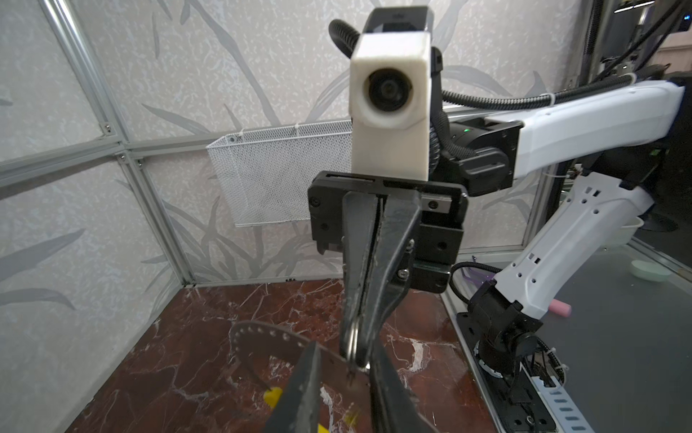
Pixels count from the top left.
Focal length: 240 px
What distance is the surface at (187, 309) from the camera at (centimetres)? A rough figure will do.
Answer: That's 62 centimetres.
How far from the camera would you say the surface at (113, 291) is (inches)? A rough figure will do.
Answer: 22 inches from the camera.
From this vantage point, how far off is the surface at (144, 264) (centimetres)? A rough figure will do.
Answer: That's 63 centimetres.
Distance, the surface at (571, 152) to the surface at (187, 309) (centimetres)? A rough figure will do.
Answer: The distance is about 79 centimetres.
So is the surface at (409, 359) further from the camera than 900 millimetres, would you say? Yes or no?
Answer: no
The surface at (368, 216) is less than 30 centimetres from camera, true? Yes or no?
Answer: yes
